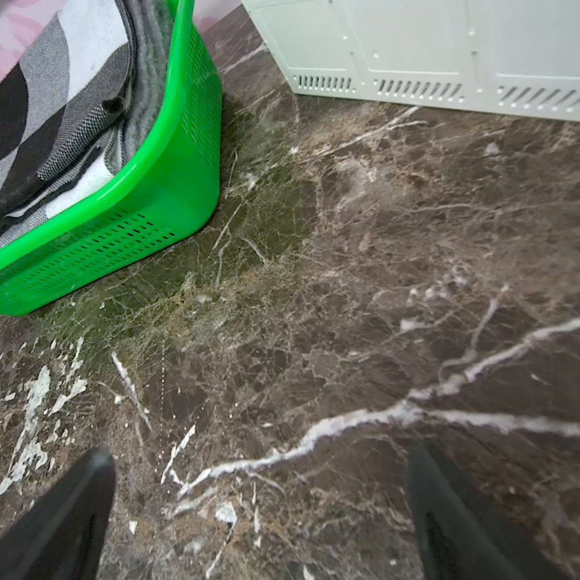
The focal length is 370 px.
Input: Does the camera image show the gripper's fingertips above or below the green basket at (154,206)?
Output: Below.
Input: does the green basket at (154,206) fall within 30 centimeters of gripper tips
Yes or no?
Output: Yes.
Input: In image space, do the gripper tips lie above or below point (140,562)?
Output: Above.
